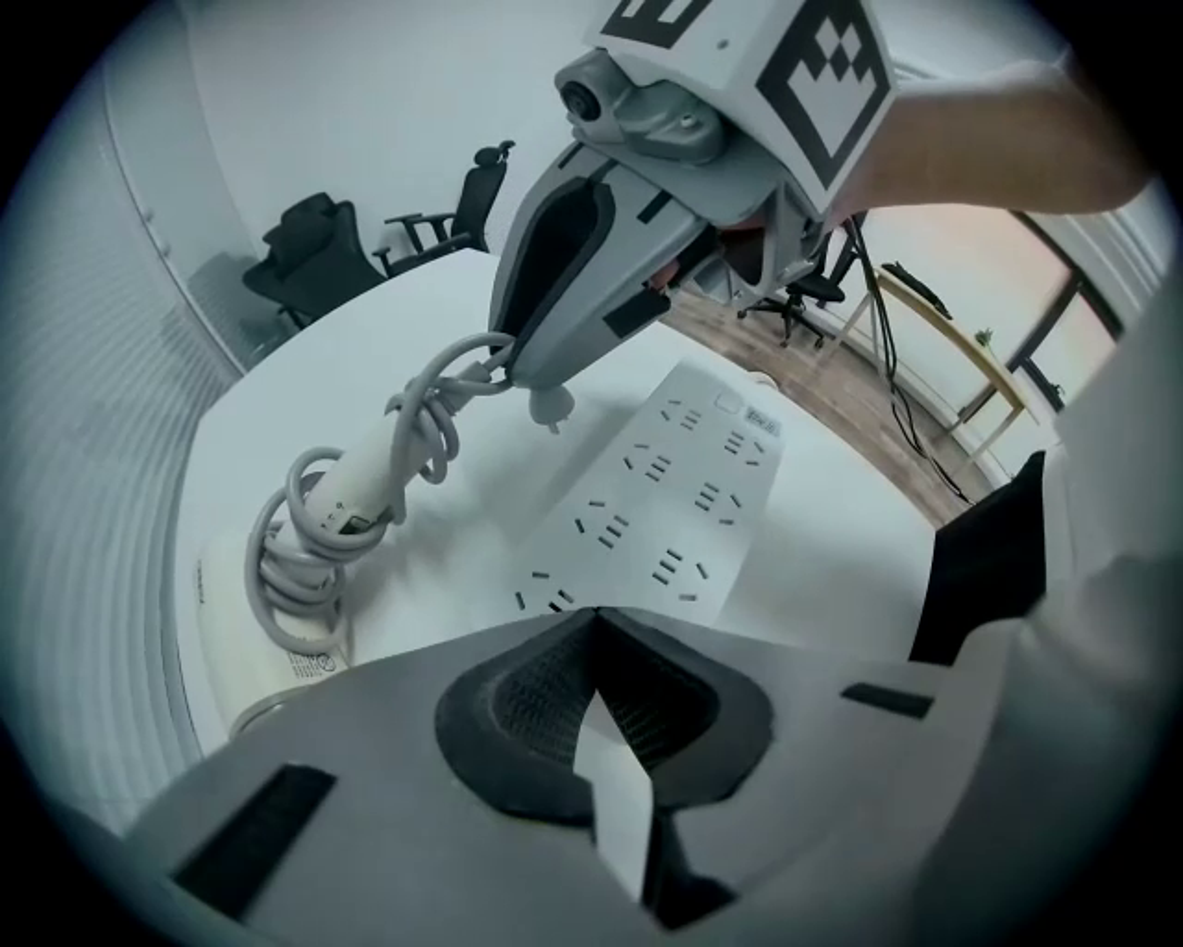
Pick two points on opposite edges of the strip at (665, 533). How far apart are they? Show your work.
Physical size ≈ 9.0 cm
Endpoints: (589, 468), (731, 591)
Size in pixels = √((731 − 589)² + (591 − 468)²) = 188 px
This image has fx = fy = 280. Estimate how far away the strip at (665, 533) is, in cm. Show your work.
Distance = focal length × physical size ÷ size in pixels = 280 × 9.0 ÷ 188 = 13.4 cm
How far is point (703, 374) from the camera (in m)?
0.18
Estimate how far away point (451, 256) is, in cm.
42.7
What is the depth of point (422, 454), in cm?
12.1
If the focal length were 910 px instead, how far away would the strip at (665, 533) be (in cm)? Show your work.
Distance = focal length × physical size ÷ size in pixels = 910 × 9.0 ÷ 188 = 43.6 cm
